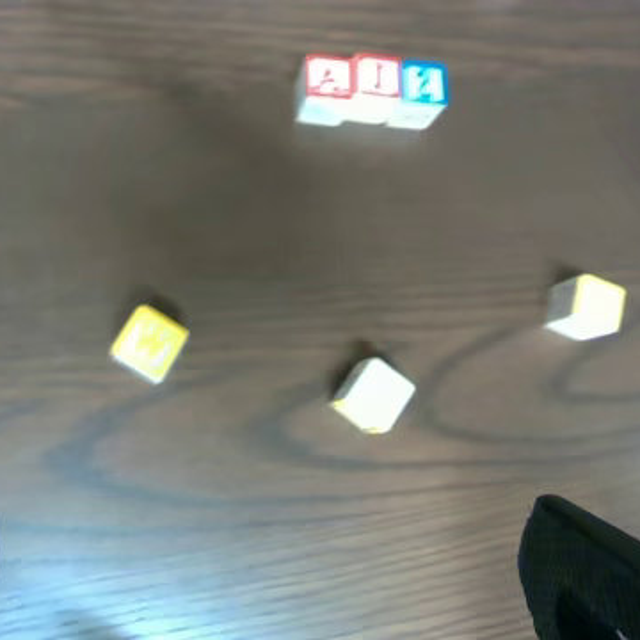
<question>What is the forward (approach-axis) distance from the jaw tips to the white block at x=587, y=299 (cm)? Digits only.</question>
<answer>25.2</answer>
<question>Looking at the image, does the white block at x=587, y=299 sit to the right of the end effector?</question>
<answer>Yes.</answer>
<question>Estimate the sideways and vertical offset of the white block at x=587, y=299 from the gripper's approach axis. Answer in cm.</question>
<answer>20.5 to the right; 7.1 down</answer>
